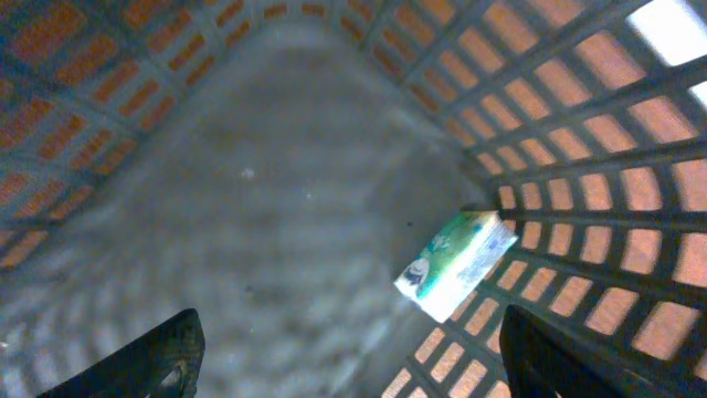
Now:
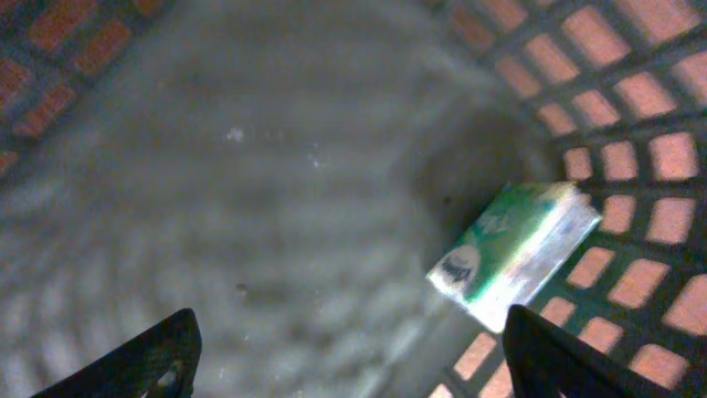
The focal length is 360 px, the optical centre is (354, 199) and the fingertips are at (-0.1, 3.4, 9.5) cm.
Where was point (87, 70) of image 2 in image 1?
[145, 127]
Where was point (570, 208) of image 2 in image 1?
[493, 230]
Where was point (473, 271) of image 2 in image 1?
[423, 277]
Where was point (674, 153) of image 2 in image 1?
[561, 192]
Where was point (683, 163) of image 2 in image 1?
[566, 199]
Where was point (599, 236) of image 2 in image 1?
[518, 251]
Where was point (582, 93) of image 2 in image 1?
[502, 147]
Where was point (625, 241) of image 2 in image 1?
[534, 255]
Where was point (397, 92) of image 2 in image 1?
[370, 142]
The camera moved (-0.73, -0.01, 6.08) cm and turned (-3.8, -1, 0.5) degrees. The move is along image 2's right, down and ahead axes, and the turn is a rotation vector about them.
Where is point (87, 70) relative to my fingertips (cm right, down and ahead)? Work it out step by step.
Same point in image 1: (145, 127)
Lens distortion: small
Corrected for the turn = (145, 127) rotated by (3.8, 1, -0.5) degrees = (149, 104)
Disparity in x = 149 − 87 = 62 px
Pixels from centre = 149 − 354 = -205 px
Depth = (focal length × move right − pixels from centre × move ahead) ÷ disparity = (360 × (-0.73) − (-205) × 6.08) ÷ 62 = (-262.8 − (-1246.4)) ÷ 62 = 983.6 ÷ 62 = 15.9 cm
Right of the camera = (x − centre x) × depth ÷ focal length = (87 − 354) × 15.9 ÷ 360 = -11.8 cm
Down from the camera = (y − centre y) × depth ÷ focal length = (70 − 199) × 15.9 ÷ 360 = -5.7 cm
From the fingertips = (right, down, depth) − fingertips = (-11.8, -5.7, 15.9) − (-0.1, 3.4, 9.5) = (-11.7, -9.1, 6.4) cm
Between the fingers? no
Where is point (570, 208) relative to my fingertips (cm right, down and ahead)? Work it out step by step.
Same point in image 1: (493, 230)
Lens distortion: small
Corrected for the turn = (493, 230) rotated by (3.8, 1, -0.5) degrees = (500, 205)
Disparity in x = 500 − 570 = -70 px
Pixels from centre = 500 − 354 = 146 px
Depth = (focal length × move right − pixels from centre × move ahead) ÷ disparity = (360 × (-0.73) − 146 × 6.08) ÷ (-70) = (-262.8 − 887.68) ÷ (-70) = -1150.48 ÷ (-70) = 16.4 cm
Right of the camera = (x − centre x) × depth ÷ focal length = (570 − 354) × 16.4 ÷ 360 = 9.8 cm
Down from the camera = (y − centre y) × depth ÷ focal length = (208 − 199) × 16.4 ÷ 360 = 0.4 cm
From the fingertips = (right, down, depth) − fingertips = (9.8, 0.4, 16.4) − (-0.1, 3.4, 9.5) = (9.9, -3.0, 6.9) cm
Between the fingers? no
